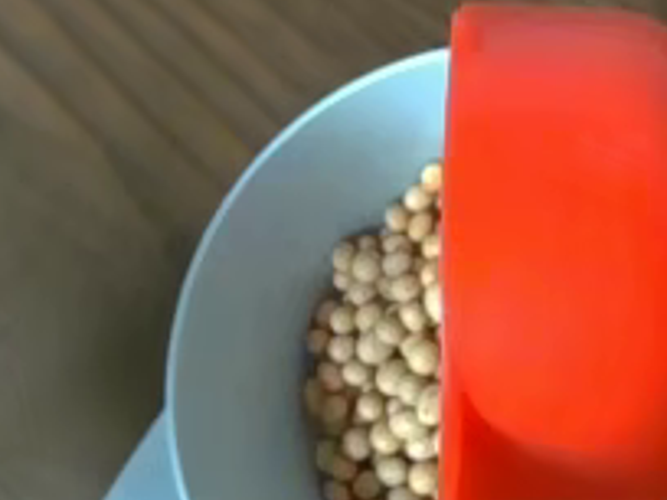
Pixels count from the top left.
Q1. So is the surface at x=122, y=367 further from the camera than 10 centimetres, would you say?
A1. yes

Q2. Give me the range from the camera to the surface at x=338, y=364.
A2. ~22.2 centimetres

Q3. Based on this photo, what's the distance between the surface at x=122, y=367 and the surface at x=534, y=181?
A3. ~21.8 centimetres

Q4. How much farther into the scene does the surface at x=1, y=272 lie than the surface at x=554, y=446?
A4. ~22.2 centimetres

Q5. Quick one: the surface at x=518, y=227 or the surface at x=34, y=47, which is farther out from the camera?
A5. the surface at x=34, y=47

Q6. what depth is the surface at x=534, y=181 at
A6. ~9.2 centimetres

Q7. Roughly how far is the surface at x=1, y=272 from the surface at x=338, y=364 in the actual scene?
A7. ~13.1 centimetres

